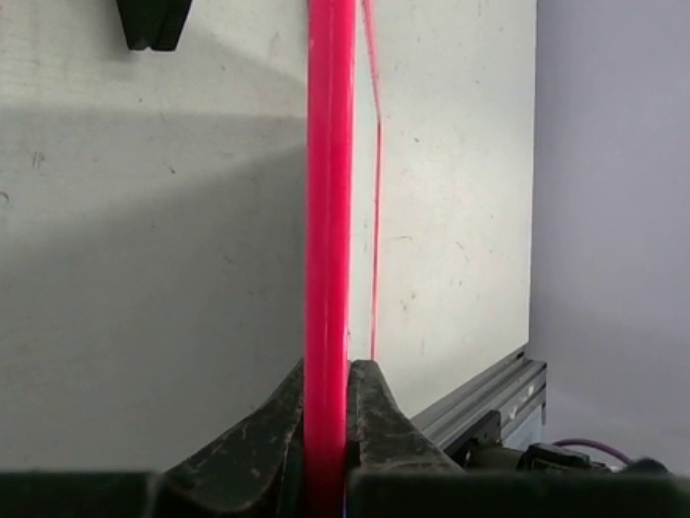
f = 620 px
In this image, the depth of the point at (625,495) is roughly 31 millimetres.
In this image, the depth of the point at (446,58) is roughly 548 millimetres.
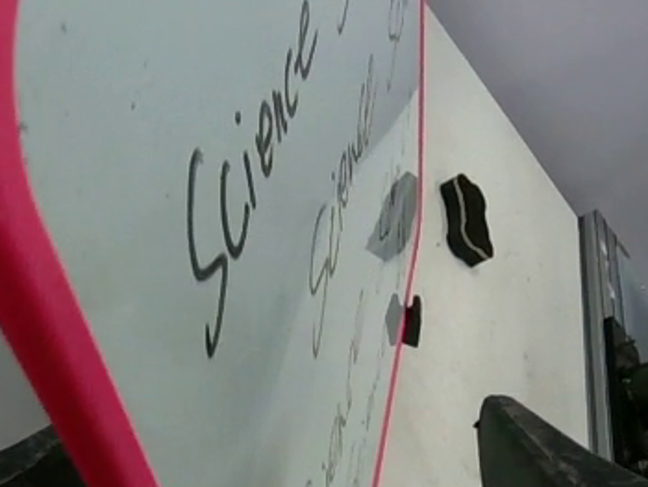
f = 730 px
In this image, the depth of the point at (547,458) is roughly 100 millimetres.
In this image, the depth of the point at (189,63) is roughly 103 millimetres.
